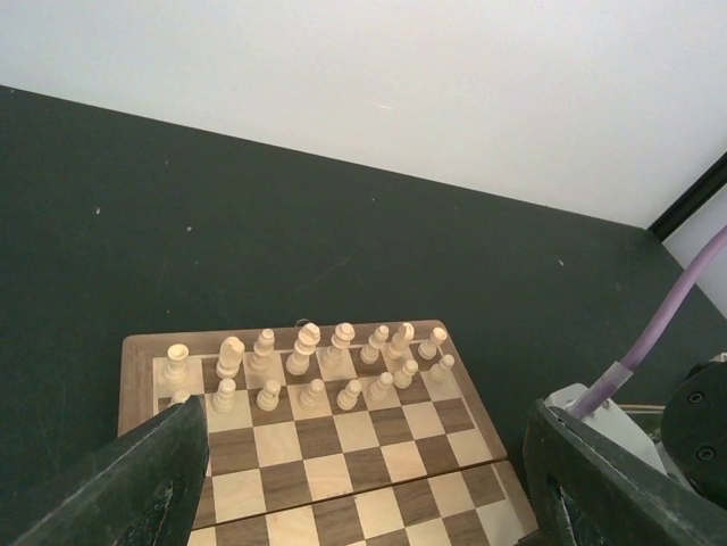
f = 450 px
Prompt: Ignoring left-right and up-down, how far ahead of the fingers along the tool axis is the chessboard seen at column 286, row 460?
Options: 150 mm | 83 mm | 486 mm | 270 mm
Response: 150 mm

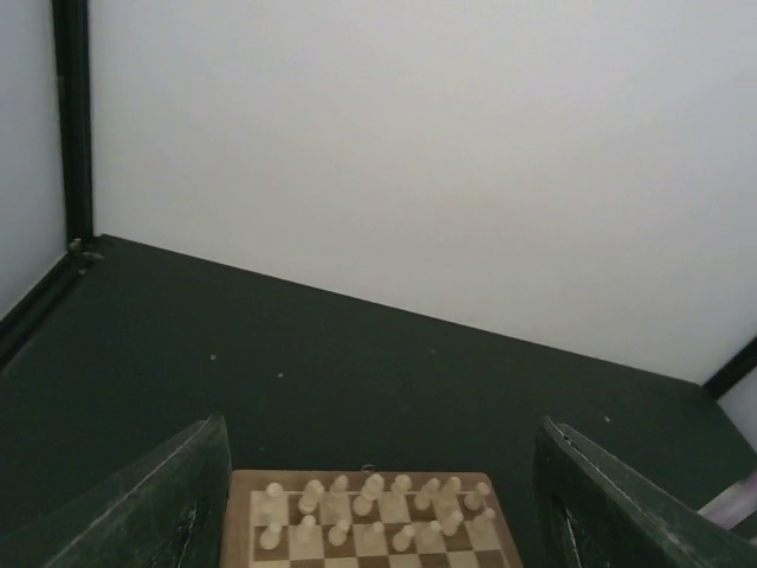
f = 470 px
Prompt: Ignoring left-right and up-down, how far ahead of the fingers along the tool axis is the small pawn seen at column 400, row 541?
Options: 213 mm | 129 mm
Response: 213 mm

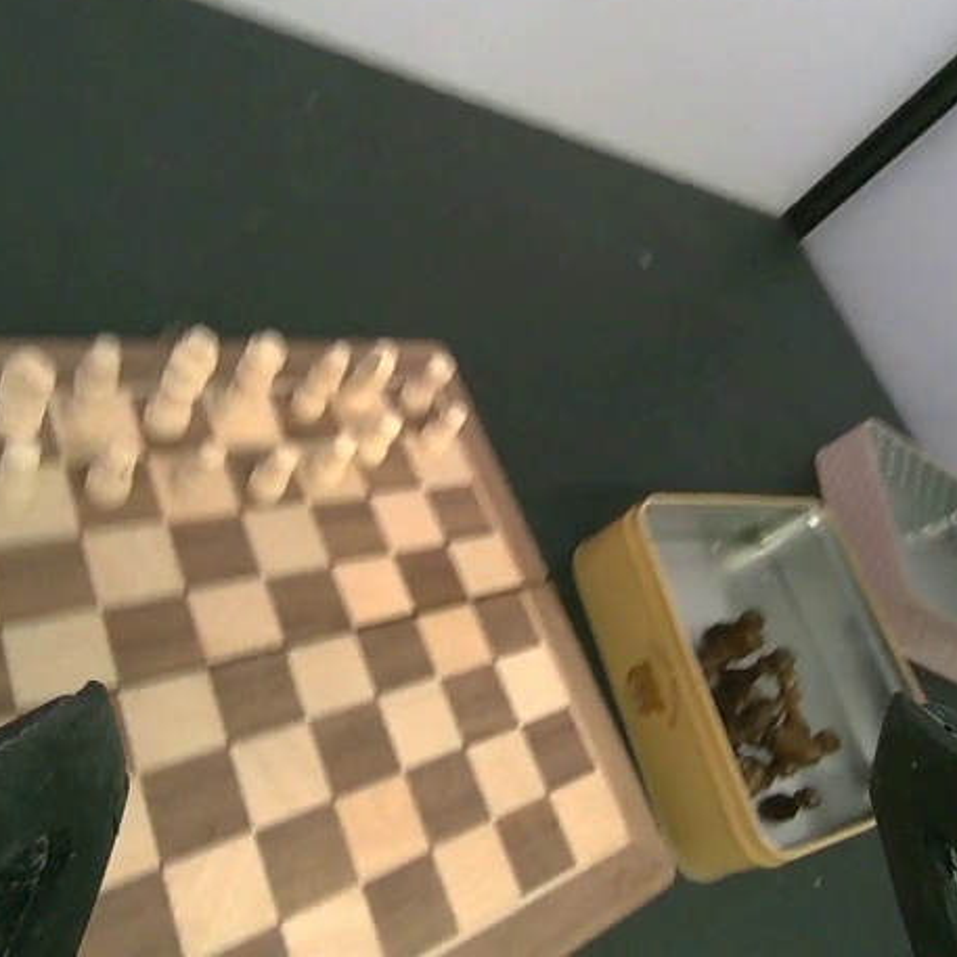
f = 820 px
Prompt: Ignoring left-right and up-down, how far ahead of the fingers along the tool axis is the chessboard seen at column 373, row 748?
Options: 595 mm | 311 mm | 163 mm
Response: 163 mm

